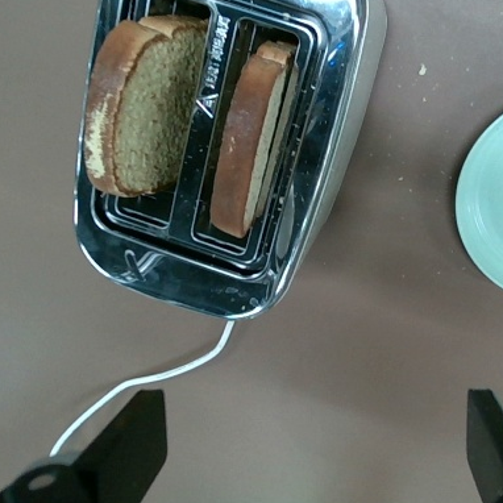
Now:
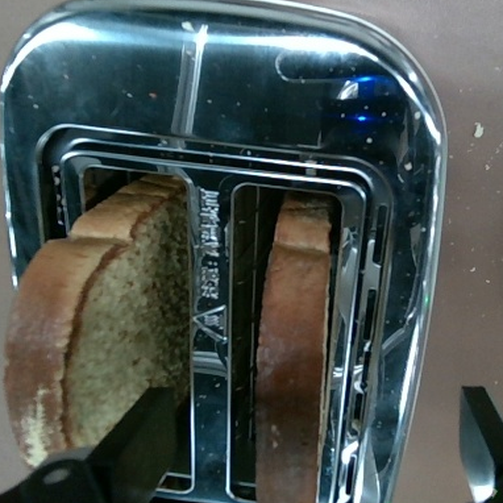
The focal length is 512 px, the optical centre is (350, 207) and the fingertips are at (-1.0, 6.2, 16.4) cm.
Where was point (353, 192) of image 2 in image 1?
[306, 36]
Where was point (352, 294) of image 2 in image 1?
[294, 103]
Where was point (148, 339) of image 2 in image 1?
[164, 113]
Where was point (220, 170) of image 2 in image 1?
[233, 7]
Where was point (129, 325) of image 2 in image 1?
[157, 93]
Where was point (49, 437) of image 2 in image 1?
[105, 126]
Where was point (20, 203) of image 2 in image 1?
[108, 4]
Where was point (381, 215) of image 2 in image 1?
[320, 54]
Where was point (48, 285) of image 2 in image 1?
[125, 38]
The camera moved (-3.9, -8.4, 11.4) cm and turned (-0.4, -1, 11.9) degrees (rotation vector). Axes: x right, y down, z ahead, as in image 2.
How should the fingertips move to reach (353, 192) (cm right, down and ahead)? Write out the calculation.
In image 1: (306, 36)
Lens distortion: small
Corrected for the turn = (306, 36) rotated by (0.4, 1, -11.9) degrees = (280, 44)
Shift in y = 44 - 192 = -148 px
Pixels from centre = 44 - 207 = -163 px
Depth = (focal length × move down - pixels from centre × move ahead) / shift = (512 × (-8.4) - (-163) × 11.4) / (-148) = (-4300.8 - (-1858.2)) / (-148) = -2442.6 / (-148) = 16.5 cm
Right of the camera = (x - centre x) × depth / focal length = (353 - 350) × 16.5 / 512 = 0.1 cm
Down from the camera = (y - centre y) × depth / focal length = (192 - 207) × 16.5 / 512 = -0.5 cm
From the fingertips = (right, down, depth) - fingertips = (0.1, -0.5, 16.5) - (-1.0, 6.2, 16.4) = (1.1, -6.7, 0.1) cm
Between the fingers? no
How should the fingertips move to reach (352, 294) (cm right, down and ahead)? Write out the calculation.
In image 1: (294, 103)
Lens distortion: small
Corrected for the turn = (294, 103) rotated by (0.4, 1, -11.9) degrees = (282, 112)
Shift in y = 112 - 294 = -182 px
Pixels from centre = 112 - 207 = -95 px
Depth = (focal length × move down - pixels from centre × move ahead) / shift = (512 × (-8.4) - (-95) × 11.4) / (-182) = (-4300.8 - (-1083)) / (-182) = -3217.8 / (-182) = 17.7 cm
Right of the camera = (x - centre x) × depth / focal length = (352 - 350) × 17.7 / 512 = 0.1 cm
Down from the camera = (y - centre y) × depth / focal length = (294 - 207) × 17.7 / 512 = 3.0 cm
From the fingertips = (right, down, depth) - fingertips = (0.1, 3.0, 17.7) - (-1.0, 6.2, 16.4) = (1.1, -3.2, 1.3) cm
Between the fingers? no
